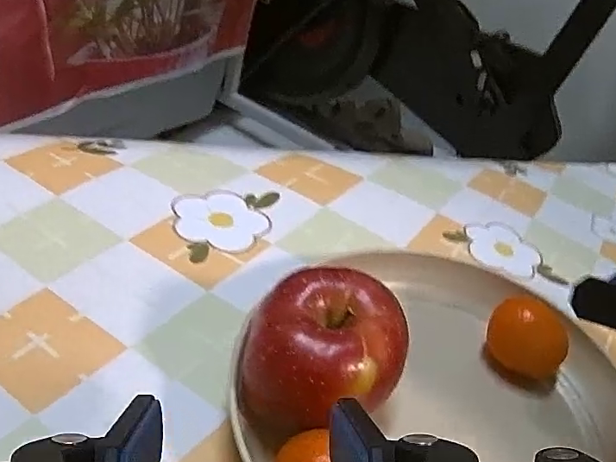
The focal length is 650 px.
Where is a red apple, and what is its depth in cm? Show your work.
Pixel: (323, 345)
Edge pixels: (237, 367), (407, 325)
Size in the image = sqrt((407 - 237)**2 + (367 - 325)**2) = 175 px
Physical size ~ 6.5 cm
Distance from the camera = focal length * physical size / size in the image = 650 * 6.5 / 175 = 24.1 cm
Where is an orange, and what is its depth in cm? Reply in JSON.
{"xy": [528, 337], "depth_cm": 28.2}
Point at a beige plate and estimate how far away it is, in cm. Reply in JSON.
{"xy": [593, 419], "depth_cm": 27.2}
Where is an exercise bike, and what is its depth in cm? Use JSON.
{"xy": [472, 22], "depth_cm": 94.6}
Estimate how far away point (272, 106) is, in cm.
139.9
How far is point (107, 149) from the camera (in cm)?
40.7
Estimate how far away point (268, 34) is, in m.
1.33
